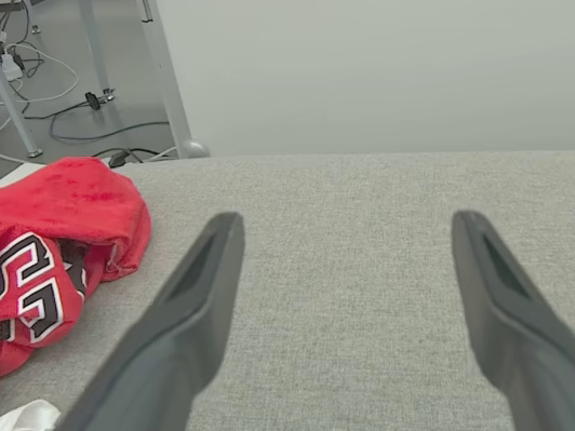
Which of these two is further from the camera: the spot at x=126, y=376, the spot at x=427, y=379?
spot at x=427, y=379
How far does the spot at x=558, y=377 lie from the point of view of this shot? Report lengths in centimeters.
7
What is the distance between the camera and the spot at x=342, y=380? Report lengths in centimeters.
27
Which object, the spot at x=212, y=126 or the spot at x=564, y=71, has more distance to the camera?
spot at x=212, y=126
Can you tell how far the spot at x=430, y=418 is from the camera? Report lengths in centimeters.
25
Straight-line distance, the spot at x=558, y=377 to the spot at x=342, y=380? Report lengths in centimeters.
21
